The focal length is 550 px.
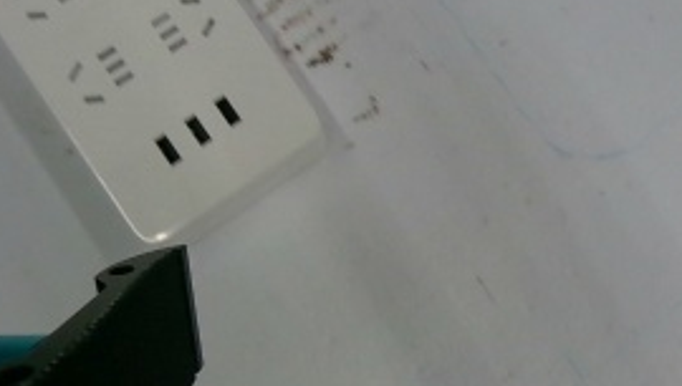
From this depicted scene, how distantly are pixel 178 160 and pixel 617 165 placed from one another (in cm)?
19.4

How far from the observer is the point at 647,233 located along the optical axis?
240 mm

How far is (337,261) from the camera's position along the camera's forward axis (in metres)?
0.245

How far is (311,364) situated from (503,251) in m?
0.099

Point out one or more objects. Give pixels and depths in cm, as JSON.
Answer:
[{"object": "strip", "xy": [114, 69], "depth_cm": 23.3}]

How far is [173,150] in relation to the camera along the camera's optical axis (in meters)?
0.226

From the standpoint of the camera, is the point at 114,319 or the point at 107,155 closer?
the point at 114,319

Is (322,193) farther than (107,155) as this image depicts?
Yes

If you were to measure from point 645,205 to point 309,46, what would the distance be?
173 millimetres

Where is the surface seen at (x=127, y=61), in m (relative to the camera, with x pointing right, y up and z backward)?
(-0.085, 0.052, -0.233)

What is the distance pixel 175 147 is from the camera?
0.226 metres

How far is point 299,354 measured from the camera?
23.9cm

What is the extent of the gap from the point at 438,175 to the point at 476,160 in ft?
0.062

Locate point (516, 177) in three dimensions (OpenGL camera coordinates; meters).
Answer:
(0.081, 0.007, -0.247)

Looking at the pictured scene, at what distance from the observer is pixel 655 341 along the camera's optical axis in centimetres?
23.3

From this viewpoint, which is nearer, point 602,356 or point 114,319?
point 114,319

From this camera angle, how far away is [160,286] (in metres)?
0.089

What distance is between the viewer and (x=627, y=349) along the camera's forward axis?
233mm
